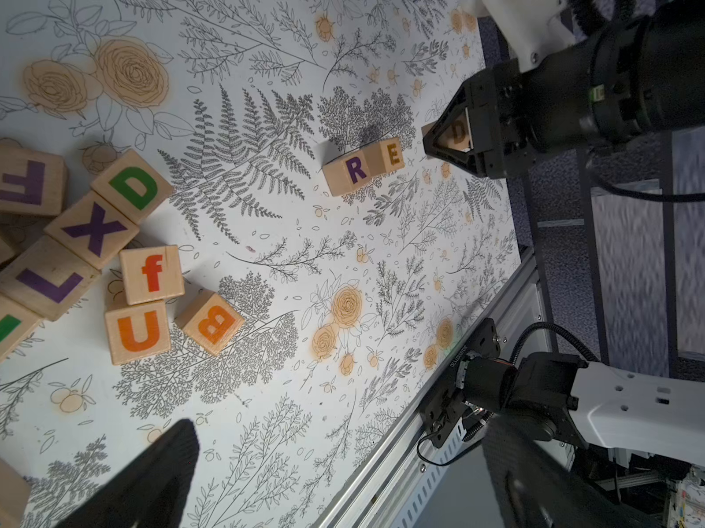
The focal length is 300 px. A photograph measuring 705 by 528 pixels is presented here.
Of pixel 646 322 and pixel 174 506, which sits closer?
pixel 174 506

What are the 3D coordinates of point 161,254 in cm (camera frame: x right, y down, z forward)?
(-11.4, -0.5, 17.1)

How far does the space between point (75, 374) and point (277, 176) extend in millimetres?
186

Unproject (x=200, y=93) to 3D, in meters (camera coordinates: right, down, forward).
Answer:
(-0.111, -0.117, 0.210)

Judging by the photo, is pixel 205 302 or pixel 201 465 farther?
pixel 201 465

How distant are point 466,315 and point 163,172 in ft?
1.364

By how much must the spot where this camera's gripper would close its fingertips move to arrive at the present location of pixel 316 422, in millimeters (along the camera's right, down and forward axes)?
(-30, 92, 188)

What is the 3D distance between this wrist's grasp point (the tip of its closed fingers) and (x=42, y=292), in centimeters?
15.8

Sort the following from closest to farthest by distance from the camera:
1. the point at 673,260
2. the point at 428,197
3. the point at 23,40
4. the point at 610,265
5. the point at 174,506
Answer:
the point at 174,506 < the point at 23,40 < the point at 428,197 < the point at 673,260 < the point at 610,265

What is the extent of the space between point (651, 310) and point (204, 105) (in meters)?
0.722

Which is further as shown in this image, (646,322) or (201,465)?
(646,322)

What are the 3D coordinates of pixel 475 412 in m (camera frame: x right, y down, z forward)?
(0.177, 0.200, 0.441)

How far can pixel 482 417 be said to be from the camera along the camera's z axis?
450 millimetres

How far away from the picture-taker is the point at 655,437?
0.911 feet

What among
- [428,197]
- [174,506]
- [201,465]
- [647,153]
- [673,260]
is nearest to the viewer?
[174,506]

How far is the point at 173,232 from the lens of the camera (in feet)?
0.657

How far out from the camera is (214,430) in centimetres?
22.1

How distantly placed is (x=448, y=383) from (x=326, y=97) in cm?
36.7

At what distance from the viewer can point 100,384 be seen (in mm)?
176

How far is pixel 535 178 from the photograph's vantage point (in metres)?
0.557

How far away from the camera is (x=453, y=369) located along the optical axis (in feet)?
1.391

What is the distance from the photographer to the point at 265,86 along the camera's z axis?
24.2 centimetres

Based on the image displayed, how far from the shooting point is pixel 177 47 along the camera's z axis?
0.654 feet

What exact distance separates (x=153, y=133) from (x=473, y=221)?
0.418 metres

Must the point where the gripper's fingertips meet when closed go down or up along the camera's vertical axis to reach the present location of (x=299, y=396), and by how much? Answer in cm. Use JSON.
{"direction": "down", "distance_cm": 6.4}

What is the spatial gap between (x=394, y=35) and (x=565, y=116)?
0.246 m

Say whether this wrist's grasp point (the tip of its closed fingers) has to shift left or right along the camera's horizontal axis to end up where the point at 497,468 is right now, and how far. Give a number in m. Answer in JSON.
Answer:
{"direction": "right", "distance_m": 0.045}
